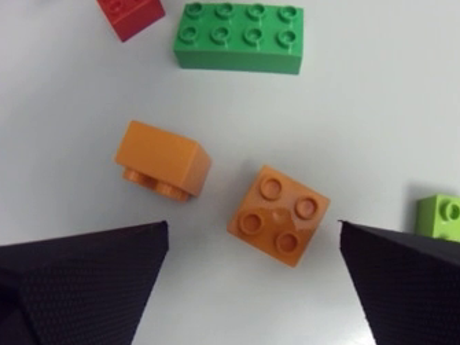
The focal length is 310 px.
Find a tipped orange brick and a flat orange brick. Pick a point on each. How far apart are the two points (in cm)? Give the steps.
Tipped orange brick: at (165, 161), depth ≈ 11.6 cm
Flat orange brick: at (280, 215), depth ≈ 12.2 cm
Offset across the image ≈ 4.9 cm
Depth offset = 12.2 - 11.6 = 0.6 cm
Total distance = √(offset across the image² + depth offset²) = √(4.9² + 0.6²) = 4.9 cm
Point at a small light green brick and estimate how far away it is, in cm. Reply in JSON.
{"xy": [451, 215], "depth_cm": 12.0}
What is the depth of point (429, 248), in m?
0.066
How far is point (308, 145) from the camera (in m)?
0.149
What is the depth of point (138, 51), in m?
0.166
